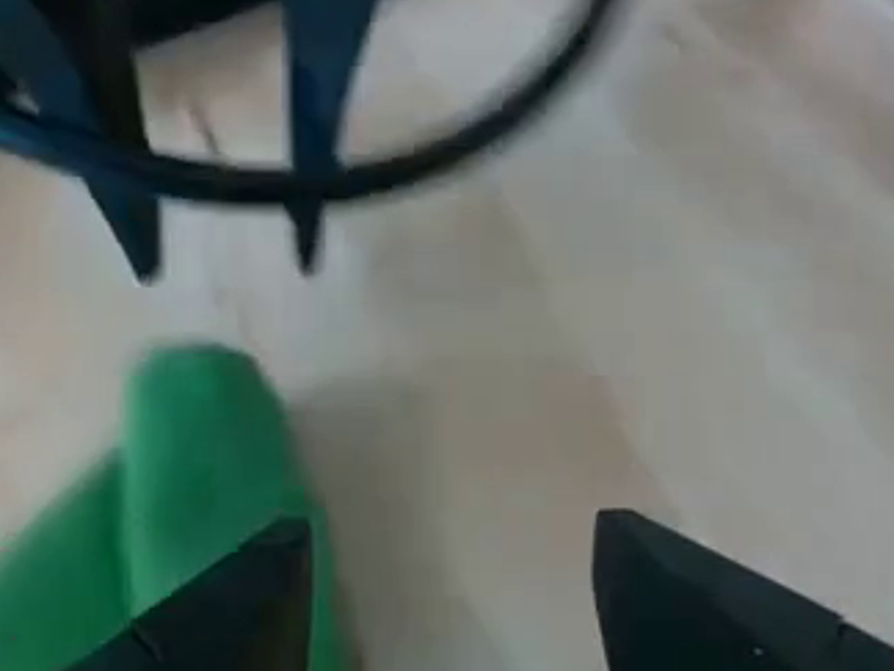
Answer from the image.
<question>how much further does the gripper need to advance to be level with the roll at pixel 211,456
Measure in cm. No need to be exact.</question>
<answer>8 centimetres</answer>
